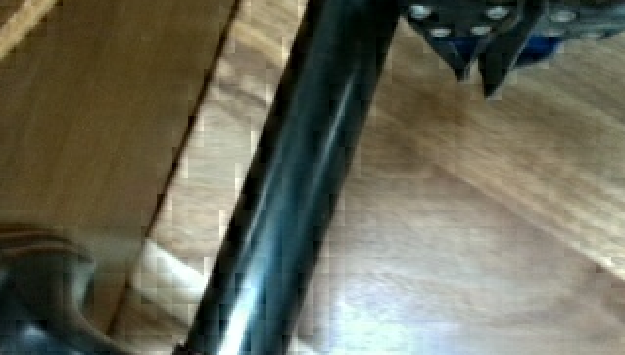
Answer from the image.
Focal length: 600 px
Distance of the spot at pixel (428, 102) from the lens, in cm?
20.2 centimetres
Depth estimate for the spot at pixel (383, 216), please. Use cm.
19.8 centimetres
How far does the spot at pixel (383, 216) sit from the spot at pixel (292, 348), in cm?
5.1 centimetres
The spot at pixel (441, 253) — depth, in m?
0.193 metres
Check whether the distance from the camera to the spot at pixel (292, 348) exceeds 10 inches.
no
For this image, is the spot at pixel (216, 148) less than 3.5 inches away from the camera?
no
